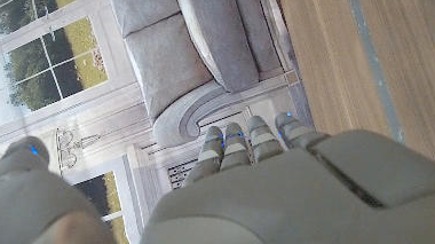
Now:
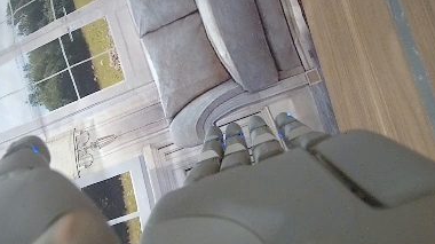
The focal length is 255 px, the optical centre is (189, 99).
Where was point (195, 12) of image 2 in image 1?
[178, 13]
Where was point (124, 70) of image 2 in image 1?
[107, 70]
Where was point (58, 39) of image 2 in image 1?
[40, 38]
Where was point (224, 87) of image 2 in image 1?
[207, 87]
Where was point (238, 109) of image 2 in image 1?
[220, 109]
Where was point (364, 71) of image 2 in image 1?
[335, 74]
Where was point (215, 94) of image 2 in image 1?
[198, 94]
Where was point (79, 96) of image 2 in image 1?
[62, 96]
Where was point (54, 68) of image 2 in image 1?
[36, 67]
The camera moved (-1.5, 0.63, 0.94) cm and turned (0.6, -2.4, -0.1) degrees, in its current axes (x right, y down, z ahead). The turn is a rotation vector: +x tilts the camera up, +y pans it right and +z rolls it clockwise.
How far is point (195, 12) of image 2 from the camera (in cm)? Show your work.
Same point in image 1: (178, 13)
Lens distortion: small, but non-square pixels can throw off triangulation
Estimated depth ≈ 59.3 cm
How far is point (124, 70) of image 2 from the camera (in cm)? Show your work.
Same point in image 1: (107, 70)
Lens distortion: small
Without the rotation = (107, 70) rotated by (-0.6, 2.4, 0.1) degrees = (119, 73)
Shift in x = 119 − 124 = -5 px, too small to triangulate
Estimated depth ≈ 62.5 cm
